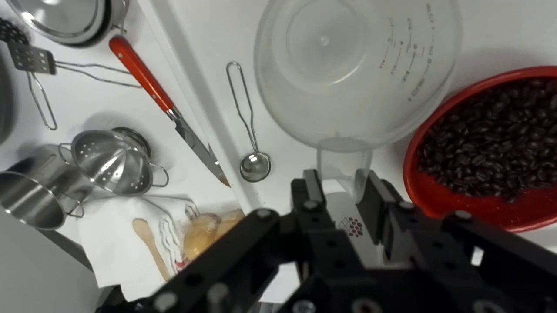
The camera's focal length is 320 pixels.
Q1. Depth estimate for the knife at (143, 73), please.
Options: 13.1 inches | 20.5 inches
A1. 13.1 inches

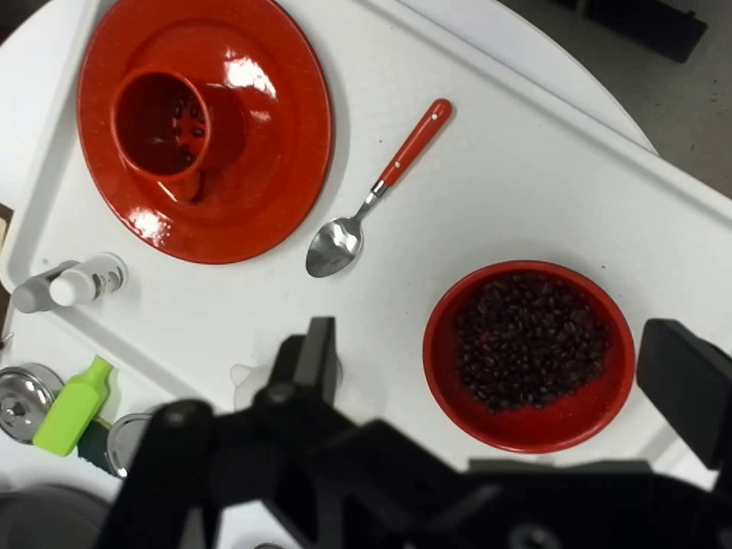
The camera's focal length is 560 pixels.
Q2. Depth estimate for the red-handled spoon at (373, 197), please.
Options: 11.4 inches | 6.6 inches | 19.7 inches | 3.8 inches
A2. 19.7 inches

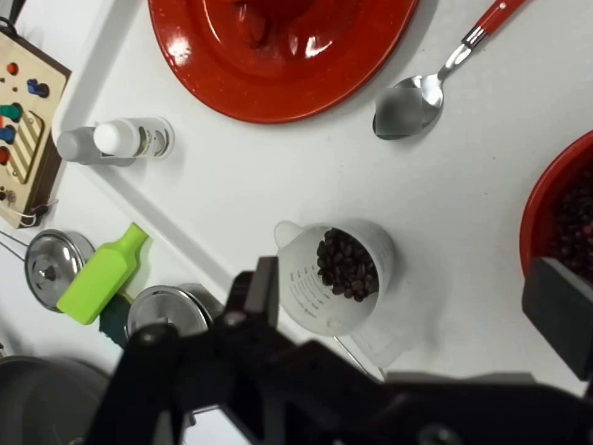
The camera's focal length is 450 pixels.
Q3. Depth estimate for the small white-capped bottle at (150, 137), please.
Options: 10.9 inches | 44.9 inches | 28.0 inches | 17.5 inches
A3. 17.5 inches

